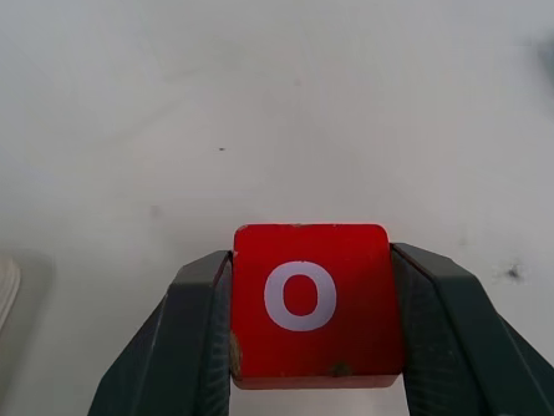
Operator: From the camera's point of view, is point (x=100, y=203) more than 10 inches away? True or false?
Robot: False
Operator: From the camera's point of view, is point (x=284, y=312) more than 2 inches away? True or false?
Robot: True
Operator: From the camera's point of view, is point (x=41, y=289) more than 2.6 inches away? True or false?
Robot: True
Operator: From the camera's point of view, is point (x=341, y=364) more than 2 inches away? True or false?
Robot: True
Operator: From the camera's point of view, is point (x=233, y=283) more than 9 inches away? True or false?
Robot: False
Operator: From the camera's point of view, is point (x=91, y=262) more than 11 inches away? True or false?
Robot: False
